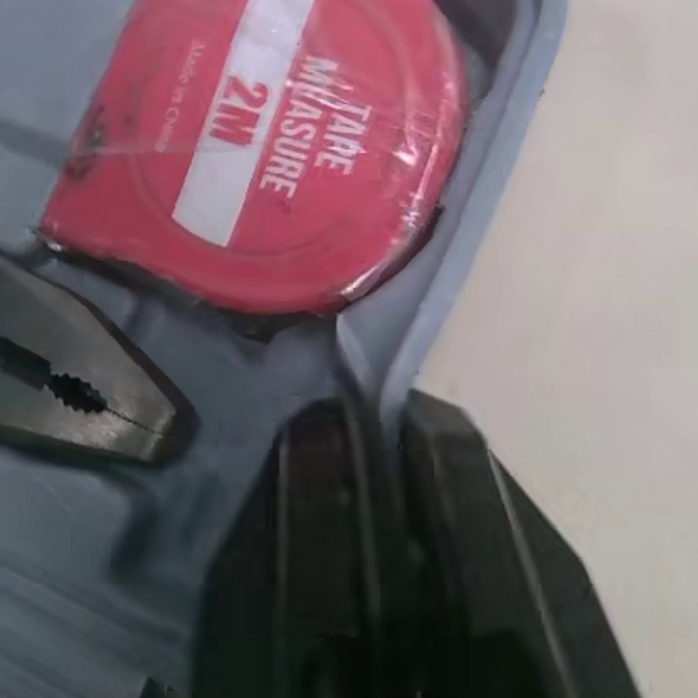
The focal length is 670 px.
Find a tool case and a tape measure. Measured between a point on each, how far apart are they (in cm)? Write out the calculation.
Tool case: at (10, 586), depth ≈ 9.5 cm
Tape measure: at (264, 152), depth ≈ 9.2 cm
Gap across the image ≈ 7.2 cm
Depth gap = 9.5 - 9.2 = 0.3 cm
Total distance = sqrt(gap across the image^2 + depth gap^2) = sqrt(7.2^2 + 0.3^2) = 7.2 cm
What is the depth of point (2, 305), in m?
0.100
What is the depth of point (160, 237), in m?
0.095
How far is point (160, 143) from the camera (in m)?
0.095
